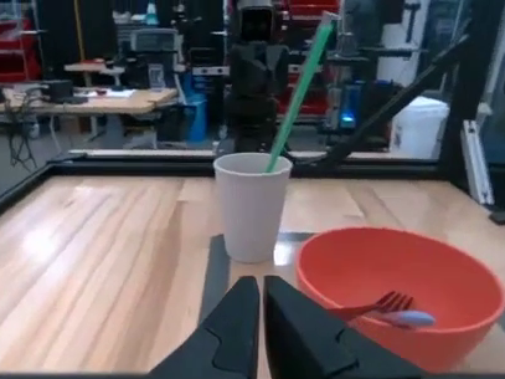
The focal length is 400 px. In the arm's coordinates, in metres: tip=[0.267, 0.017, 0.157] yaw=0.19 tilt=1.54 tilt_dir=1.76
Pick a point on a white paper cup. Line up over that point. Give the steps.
White paper cup: at (251, 190)
Where the gripper would land: below the picture
Error right in the picture ≈ 0.014 m
Error up in the picture ≈ 0.303 m
Picture right, in the arm's axes = (cos(yaw), sin(yaw)) = (cos(0.19), sin(0.19)) = (0.982, 0.189)
Picture up, in the arm's axes = (-sin(yaw), cos(yaw)) = (-0.189, 0.982)
Move = error right * picture right + error up * picture up = 0.014 * (0.982, 0.189) + 0.303 * (-0.189, 0.982) = (-0.044, 0.300) m
Target = tip + move = (0.267, 0.017) + (-0.044, 0.300) = (0.223, 0.317) m
Length of the move = sqrt((-0.044)^2 + 0.300^2) = 0.303 m
Already lined up (within 0.02 m)? 0.303 >= 0.02, so no
